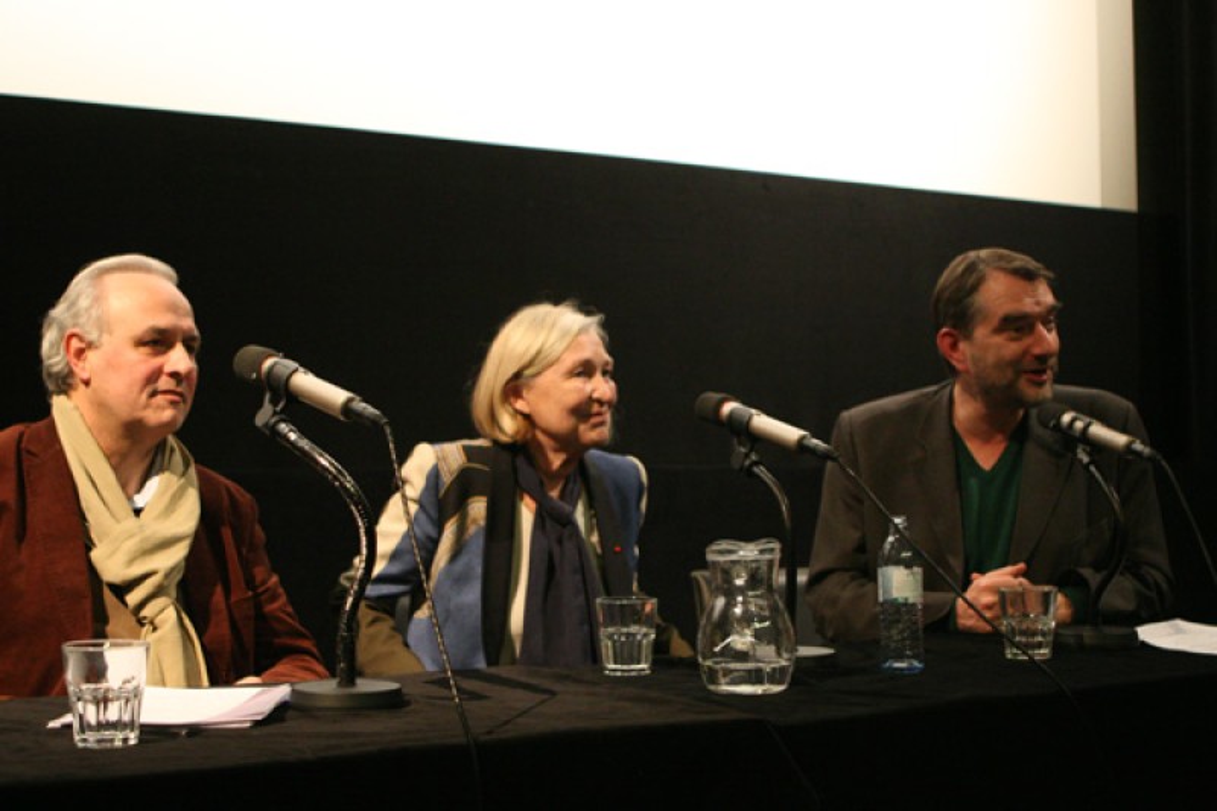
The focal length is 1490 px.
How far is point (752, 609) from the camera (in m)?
2.002
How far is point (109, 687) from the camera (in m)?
1.559
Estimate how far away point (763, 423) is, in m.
2.375
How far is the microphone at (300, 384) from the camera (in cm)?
192.8
